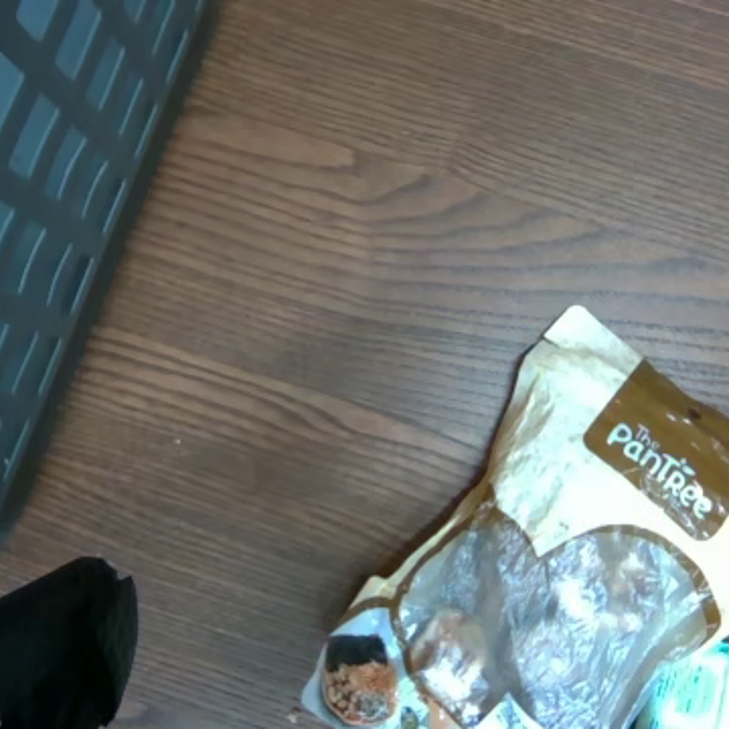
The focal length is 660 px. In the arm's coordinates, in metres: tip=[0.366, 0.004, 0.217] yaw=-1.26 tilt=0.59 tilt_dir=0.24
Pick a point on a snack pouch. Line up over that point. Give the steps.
Snack pouch: at (638, 525)
Where the gripper would land: (417, 496)
Error right in the picture: about 0.095 m
Error up in the picture: about -0.011 m
Picture right, in the arm's axes = (cos(yaw), sin(yaw)) = (cos(-1.26), sin(-1.26)) = (0.306, -0.952)
Picture up, in the arm's axes = (-sin(yaw), cos(yaw)) = (0.952, 0.306)
Move = error right * picture right + error up * picture up = 0.095 * (0.306, -0.952) + (-0.011) * (0.952, 0.306) = (0.019, -0.094) m
Goal = tip + move = (0.366, 0.004) + (0.019, -0.094) = (0.385, -0.090) m
Length of the move = sqrt(0.019^2 + (-0.094)^2) = 0.096 m
Lined up to begin with (within 0.02 m)? 0.096 >= 0.02, so no
